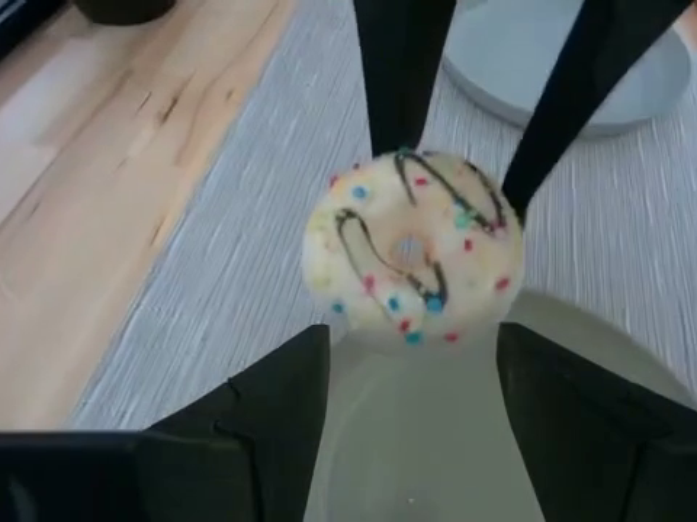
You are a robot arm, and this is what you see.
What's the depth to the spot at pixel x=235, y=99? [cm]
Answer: 35.4 cm
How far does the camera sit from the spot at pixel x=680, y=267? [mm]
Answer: 269 mm
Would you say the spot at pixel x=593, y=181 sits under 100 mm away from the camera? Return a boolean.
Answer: false
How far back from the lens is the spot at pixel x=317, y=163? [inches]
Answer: 12.5 in
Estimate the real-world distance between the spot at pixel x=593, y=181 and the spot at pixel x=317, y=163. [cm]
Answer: 18.6 cm
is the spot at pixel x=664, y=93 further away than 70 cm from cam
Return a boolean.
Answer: false
